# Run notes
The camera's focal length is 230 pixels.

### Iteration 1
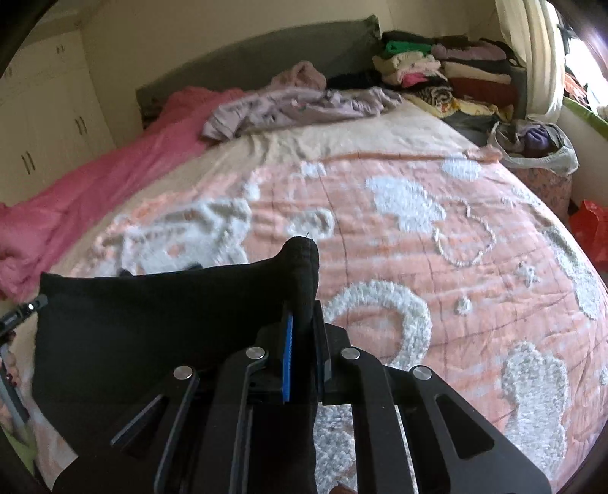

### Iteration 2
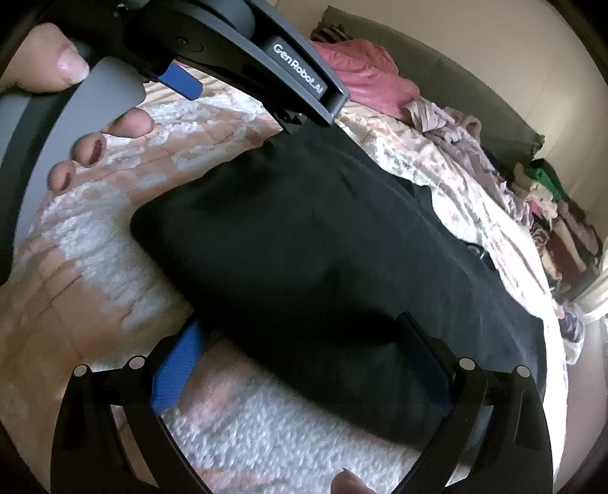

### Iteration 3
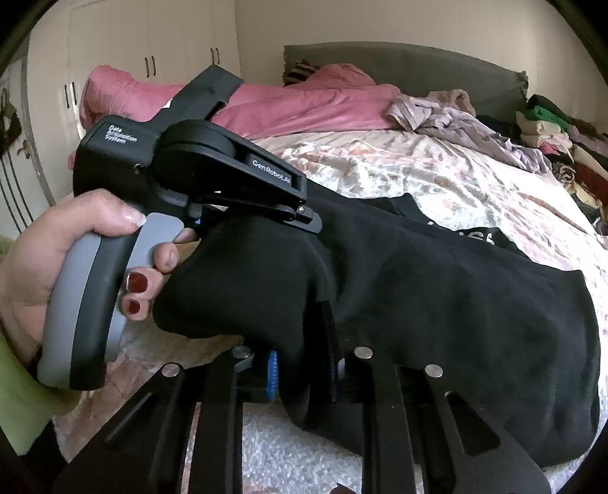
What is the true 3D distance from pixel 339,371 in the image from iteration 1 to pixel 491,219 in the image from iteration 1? I get 28.2 cm.
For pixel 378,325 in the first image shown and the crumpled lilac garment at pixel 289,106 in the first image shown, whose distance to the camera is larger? The crumpled lilac garment at pixel 289,106 in the first image shown is deeper.
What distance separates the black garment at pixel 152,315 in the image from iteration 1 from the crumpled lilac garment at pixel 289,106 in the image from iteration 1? The distance is about 75.3 cm.
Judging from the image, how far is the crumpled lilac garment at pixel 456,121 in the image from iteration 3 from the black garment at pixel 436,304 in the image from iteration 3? 91.5 cm or so.
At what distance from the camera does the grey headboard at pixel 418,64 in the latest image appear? Estimated at 118.9 cm.
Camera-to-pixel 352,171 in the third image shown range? Its depth is about 37.0 cm.
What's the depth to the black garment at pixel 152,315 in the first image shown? Around 16.3 cm.
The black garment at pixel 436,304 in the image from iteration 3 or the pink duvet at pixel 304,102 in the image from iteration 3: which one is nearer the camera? It looks like the black garment is nearer.
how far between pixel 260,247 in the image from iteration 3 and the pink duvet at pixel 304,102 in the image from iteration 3 I get 81.1 cm.
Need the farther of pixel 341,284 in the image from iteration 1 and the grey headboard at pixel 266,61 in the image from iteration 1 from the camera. The grey headboard at pixel 266,61 in the image from iteration 1, by depth.
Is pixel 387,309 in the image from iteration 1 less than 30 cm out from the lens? Yep.
